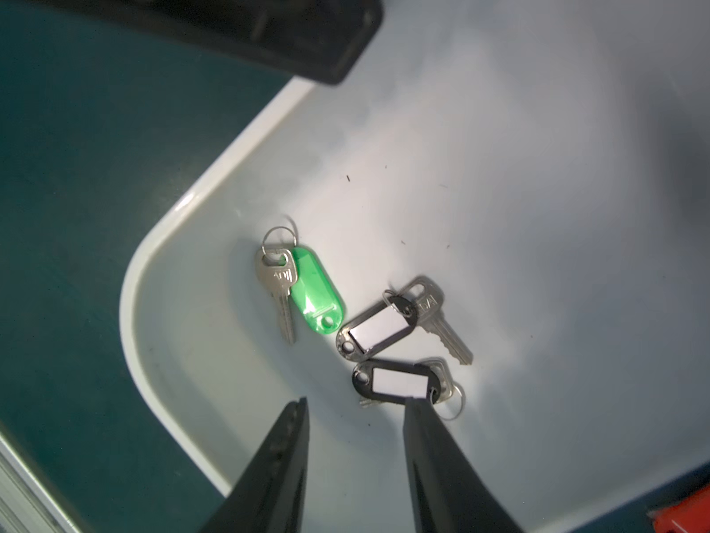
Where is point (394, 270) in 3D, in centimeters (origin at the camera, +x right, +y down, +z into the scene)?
(2.0, 0.2, 15.7)

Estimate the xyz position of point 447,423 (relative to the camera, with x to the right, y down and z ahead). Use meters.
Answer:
(0.052, 0.082, 0.171)

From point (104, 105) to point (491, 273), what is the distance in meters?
0.222

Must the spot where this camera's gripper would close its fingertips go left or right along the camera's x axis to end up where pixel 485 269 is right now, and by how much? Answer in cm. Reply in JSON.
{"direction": "right", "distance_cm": 6.3}

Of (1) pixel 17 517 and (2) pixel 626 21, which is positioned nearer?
(2) pixel 626 21

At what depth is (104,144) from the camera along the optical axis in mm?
161

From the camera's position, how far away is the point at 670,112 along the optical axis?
5.18 inches

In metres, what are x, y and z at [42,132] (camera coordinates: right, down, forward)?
(-0.178, -0.071, 0.163)

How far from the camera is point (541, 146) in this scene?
138 millimetres

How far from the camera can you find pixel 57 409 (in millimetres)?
201

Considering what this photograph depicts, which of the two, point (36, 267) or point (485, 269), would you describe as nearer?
point (485, 269)

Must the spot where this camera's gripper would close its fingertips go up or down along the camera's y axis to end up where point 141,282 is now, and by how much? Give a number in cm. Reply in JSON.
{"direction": "up", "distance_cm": 4.4}

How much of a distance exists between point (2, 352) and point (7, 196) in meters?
0.101

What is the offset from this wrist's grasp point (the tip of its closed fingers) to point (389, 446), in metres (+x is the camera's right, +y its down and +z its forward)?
(0.017, 0.046, 0.076)

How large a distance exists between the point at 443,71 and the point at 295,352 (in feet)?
0.501

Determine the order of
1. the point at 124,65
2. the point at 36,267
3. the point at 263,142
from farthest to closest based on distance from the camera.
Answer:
the point at 36,267
the point at 124,65
the point at 263,142

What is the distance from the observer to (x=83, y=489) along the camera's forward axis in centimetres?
21.3

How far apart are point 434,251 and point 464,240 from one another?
0.051 ft

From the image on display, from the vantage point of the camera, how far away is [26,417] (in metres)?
0.205

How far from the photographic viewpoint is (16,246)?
179mm

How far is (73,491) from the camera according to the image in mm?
214

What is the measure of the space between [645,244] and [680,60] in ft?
0.240

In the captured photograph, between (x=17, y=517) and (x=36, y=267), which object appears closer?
(x=36, y=267)

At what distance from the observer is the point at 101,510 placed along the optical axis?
0.215m

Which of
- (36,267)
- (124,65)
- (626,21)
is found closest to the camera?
(626,21)

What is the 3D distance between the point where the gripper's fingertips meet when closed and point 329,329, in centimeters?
7.3

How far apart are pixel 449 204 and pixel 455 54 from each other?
6.2 centimetres
